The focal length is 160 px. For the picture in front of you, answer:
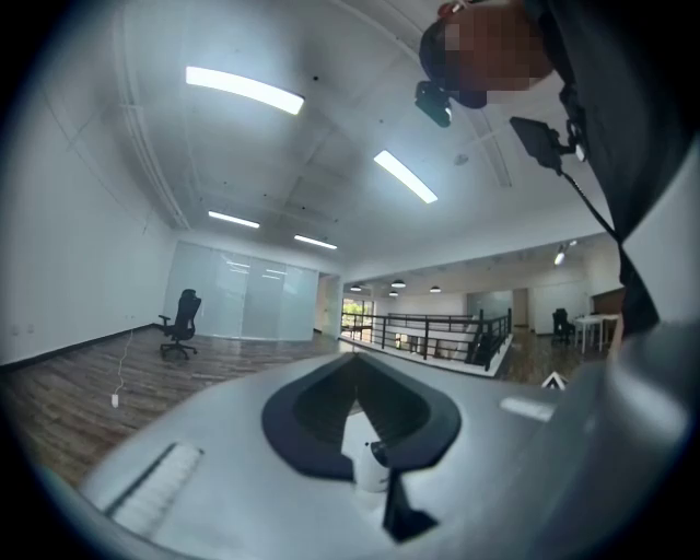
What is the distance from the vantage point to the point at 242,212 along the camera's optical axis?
150.36 inches

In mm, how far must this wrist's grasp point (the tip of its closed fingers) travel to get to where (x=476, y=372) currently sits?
3240

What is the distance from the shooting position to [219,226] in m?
3.64

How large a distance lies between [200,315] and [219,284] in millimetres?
885

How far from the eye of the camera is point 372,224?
4.36 m

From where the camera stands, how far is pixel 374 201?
3.50 metres

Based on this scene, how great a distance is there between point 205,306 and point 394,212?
5.11 m

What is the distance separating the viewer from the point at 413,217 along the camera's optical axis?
3.73m

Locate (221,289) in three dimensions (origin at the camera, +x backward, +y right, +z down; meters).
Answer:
(-3.516, -3.202, 0.372)

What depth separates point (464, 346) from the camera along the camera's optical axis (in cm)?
304.6

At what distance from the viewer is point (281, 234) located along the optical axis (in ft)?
15.24

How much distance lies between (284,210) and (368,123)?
9.229ft

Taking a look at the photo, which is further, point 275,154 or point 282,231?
point 282,231

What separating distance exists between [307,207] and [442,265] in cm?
339.6

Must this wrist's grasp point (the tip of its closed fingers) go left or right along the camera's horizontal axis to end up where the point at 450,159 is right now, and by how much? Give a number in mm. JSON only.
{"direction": "right", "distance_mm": 1596}

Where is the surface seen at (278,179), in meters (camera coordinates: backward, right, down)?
(-2.984, -1.469, -1.961)

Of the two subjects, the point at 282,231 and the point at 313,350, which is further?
the point at 282,231

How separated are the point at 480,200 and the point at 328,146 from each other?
3.02m

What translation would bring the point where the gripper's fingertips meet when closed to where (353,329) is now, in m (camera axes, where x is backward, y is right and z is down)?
(-4.735, 0.126, 1.627)

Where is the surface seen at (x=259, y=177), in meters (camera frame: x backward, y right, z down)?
(-2.880, -1.855, -2.008)

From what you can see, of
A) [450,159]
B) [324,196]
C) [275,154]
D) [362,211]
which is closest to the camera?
[450,159]

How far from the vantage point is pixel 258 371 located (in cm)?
205.1

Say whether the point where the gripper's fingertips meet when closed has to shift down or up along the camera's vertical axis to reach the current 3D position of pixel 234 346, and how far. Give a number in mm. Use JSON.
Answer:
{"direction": "down", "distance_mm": 1482}

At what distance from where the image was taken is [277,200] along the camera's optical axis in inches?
143.07

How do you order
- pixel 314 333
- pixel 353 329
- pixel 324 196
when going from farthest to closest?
pixel 314 333, pixel 353 329, pixel 324 196

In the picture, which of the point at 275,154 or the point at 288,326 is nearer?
the point at 275,154

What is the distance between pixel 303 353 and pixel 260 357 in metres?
0.92
